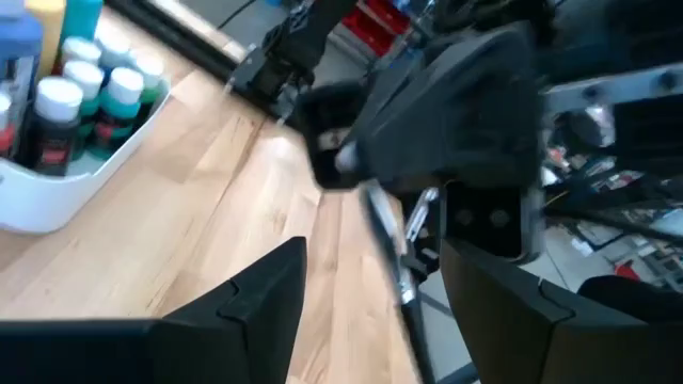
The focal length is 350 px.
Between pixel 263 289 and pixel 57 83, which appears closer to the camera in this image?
pixel 263 289

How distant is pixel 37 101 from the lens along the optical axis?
0.27 metres

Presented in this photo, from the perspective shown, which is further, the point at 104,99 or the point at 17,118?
the point at 104,99

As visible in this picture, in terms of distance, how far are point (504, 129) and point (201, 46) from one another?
63.8cm

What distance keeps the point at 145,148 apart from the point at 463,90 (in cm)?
40.7

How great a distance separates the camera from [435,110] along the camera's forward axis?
0.409ft

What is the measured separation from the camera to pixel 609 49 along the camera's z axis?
124 mm

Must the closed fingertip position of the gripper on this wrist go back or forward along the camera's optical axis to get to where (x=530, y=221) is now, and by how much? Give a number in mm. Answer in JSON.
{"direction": "forward", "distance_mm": 43}

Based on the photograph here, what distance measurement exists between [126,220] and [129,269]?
0.182ft

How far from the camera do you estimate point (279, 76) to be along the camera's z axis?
2.030 feet

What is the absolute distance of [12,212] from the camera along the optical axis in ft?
0.87

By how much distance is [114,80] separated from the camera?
31.8 cm

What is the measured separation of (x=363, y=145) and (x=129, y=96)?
320mm

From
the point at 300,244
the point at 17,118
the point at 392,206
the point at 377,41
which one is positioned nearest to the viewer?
the point at 300,244

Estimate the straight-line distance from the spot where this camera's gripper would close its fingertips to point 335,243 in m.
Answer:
0.43

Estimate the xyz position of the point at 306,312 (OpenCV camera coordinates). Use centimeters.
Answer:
(-4.5, 14.0, 41.4)

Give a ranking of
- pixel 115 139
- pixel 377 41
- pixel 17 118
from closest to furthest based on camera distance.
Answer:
1. pixel 17 118
2. pixel 115 139
3. pixel 377 41

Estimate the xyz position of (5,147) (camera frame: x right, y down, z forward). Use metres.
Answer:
(-0.248, -0.035, 0.251)

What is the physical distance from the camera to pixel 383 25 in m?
4.12

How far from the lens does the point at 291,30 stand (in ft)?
1.78

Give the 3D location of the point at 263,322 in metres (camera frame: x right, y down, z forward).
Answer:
(-0.016, 0.025, 0.068)

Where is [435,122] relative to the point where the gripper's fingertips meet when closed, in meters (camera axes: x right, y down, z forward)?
(0.023, -0.046, 0.016)

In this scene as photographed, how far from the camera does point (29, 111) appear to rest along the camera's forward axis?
274mm

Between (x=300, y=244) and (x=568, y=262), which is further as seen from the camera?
(x=568, y=262)

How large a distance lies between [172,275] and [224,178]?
0.17m

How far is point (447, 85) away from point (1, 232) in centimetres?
35.4

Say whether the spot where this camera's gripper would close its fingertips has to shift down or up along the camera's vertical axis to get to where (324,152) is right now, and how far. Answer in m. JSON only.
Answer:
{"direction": "up", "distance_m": 0.044}
